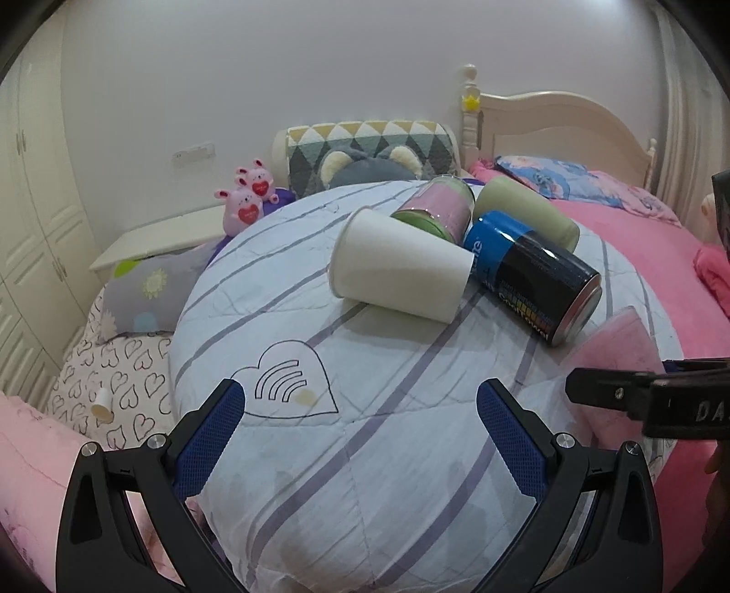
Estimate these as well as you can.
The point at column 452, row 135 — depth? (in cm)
Around 100.1 centimeters.
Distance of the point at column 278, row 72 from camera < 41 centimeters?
No.
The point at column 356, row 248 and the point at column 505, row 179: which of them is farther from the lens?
The point at column 505, row 179.
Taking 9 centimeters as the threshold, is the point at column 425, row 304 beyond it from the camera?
Yes.
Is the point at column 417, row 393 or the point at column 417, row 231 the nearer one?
The point at column 417, row 393.
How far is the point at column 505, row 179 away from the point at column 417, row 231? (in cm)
Around 15.3 centimeters.
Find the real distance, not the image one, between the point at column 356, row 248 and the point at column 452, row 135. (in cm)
Around 113.1 centimeters.
